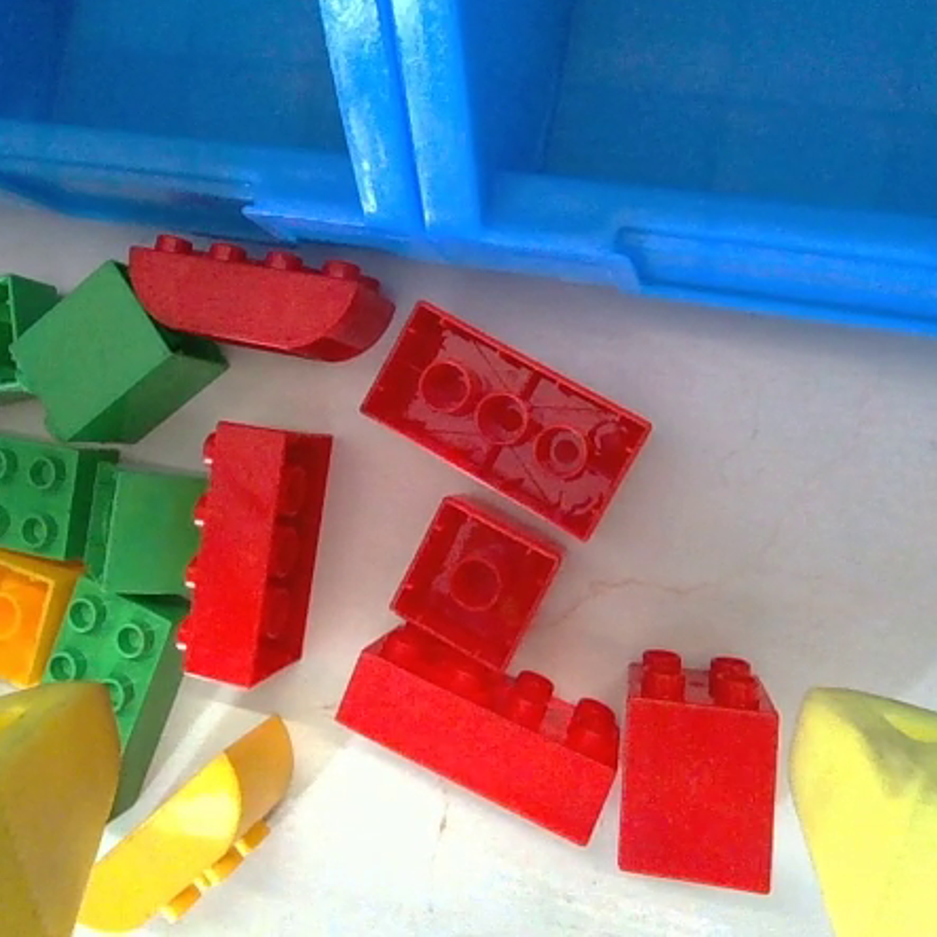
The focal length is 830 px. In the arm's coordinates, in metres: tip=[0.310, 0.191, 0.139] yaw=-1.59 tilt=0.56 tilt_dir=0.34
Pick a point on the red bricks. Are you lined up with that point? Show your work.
Red bricks: at (506, 419)
Going straight down, the gripper lands at: (550, 598)
Gap right in the picture ≈ -0.011 m
Gap up in the picture ≈ 0.043 m
Picture right, in the arm's axes = (cos(yaw), sin(yaw)) = (cos(-1.59), sin(-1.59)) = (-0.019, -1.000)
Picture up, in the arm's axes = (-sin(yaw), cos(yaw)) = (1.000, -0.019)
Move = gap right * picture right + gap up * picture up = -0.011 * (-0.019, -1.000) + 0.043 * (1.000, -0.019) = (0.043, 0.010) m
Target = tip + move = (0.310, 0.191) + (0.043, 0.010) = (0.353, 0.201) m
Length of the move = sqrt(0.043^2 + 0.010^2) = 0.044 m
Lined up (within 0.02 m)? 0.044 >= 0.02, so no
